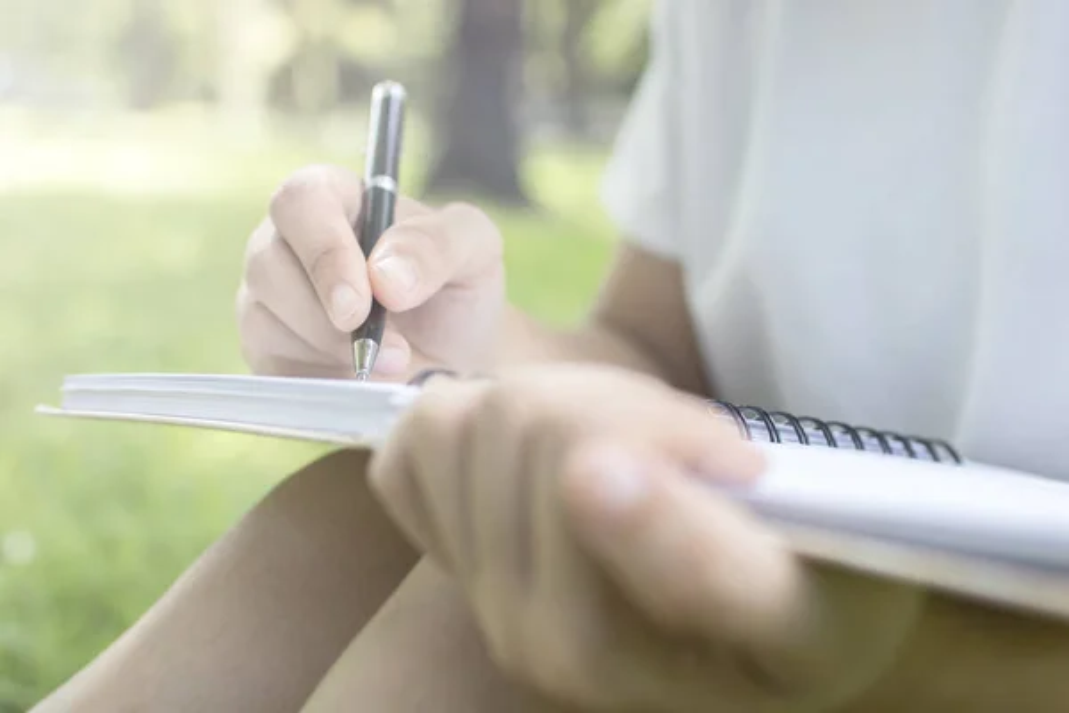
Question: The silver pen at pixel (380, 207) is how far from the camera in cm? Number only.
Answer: 74.0

